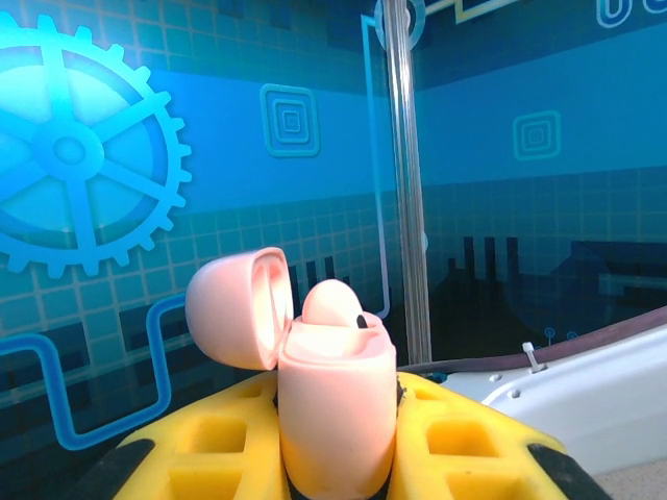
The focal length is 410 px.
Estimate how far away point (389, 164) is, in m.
0.848
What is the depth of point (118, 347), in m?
0.503
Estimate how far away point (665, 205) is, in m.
0.571
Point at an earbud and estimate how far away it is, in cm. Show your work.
Pixel: (331, 304)
Endpoints: (305, 300), (359, 304)
Apparent size = sqrt((359 - 305)^2 + (304 - 300)^2) = 54 px
Actual size ≈ 1.1 cm
Depth = focal length * actual size / apparent size = 410 * 1.1 / 54 = 8.4 cm
